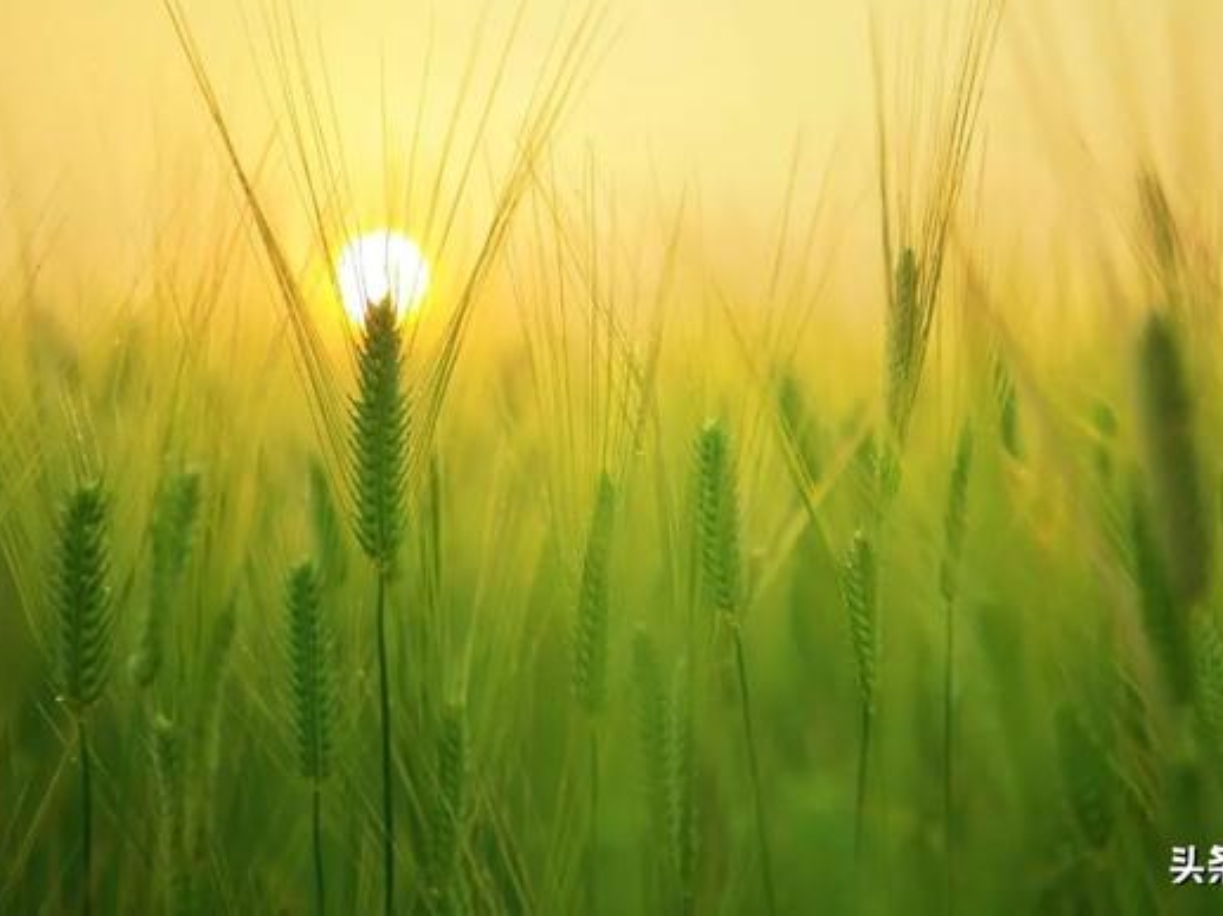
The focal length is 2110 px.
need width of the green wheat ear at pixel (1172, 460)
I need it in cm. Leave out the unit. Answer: 1.5
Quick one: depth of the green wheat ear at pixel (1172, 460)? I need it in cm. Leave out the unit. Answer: 58.6
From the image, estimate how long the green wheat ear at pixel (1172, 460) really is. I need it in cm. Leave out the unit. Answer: 8.0
